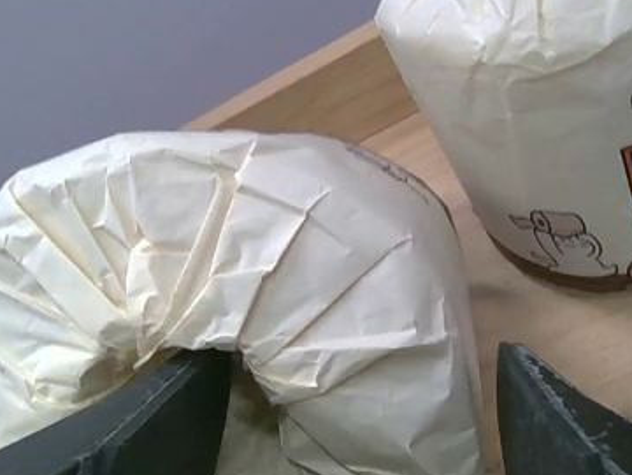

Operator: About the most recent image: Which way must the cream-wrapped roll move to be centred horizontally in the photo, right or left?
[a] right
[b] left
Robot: [b] left
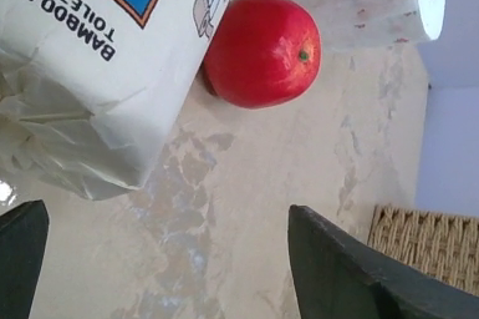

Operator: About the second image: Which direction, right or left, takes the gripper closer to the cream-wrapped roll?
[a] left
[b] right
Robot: [a] left
